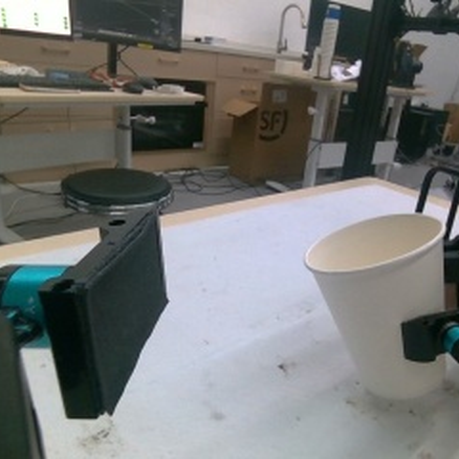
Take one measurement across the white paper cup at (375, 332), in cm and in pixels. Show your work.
True span ≈ 11.2 cm
Endpoints: (374, 219), (376, 395)
Apparent span = √((376 - 374)² + (395 - 219)²) = 176 px
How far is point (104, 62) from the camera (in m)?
2.308
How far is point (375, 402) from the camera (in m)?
0.265
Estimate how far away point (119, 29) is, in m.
1.739
